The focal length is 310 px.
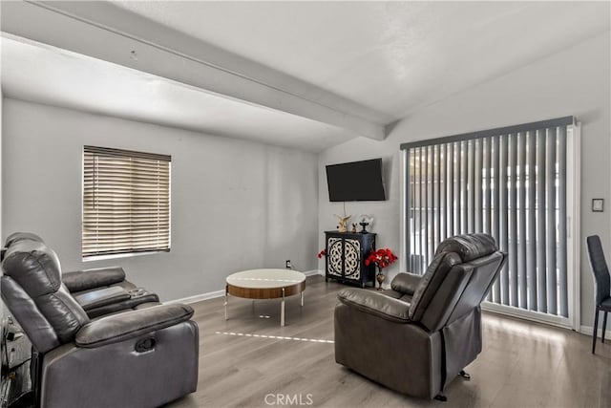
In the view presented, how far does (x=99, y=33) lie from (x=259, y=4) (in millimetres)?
1046

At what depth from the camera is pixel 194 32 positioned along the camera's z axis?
2262 mm

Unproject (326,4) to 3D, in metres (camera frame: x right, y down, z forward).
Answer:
(0.14, -1.36, 2.11)

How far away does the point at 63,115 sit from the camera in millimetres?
3152

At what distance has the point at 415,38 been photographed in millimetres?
2643

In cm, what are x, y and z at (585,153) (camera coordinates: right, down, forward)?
(285, -51, 314)

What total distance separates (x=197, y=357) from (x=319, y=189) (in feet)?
13.6

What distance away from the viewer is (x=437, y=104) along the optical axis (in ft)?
13.9

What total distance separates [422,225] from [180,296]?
3.40m

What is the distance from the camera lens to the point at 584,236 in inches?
124

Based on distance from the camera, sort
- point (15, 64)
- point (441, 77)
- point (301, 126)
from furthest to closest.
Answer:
point (301, 126) > point (441, 77) > point (15, 64)

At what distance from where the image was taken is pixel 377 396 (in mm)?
2070

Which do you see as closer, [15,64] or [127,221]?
[15,64]

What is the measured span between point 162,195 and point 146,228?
0.45m

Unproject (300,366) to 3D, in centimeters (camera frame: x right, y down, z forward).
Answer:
(-4, 129, 246)

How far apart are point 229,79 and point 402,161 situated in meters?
2.85

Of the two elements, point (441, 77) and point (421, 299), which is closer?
point (421, 299)

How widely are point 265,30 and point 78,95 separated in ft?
6.24

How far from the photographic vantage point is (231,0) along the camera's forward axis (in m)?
1.97

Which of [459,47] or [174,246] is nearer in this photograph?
[459,47]

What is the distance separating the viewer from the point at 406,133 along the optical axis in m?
4.59

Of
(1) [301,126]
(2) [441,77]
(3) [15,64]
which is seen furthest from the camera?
(1) [301,126]

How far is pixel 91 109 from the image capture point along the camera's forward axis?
3.20 metres
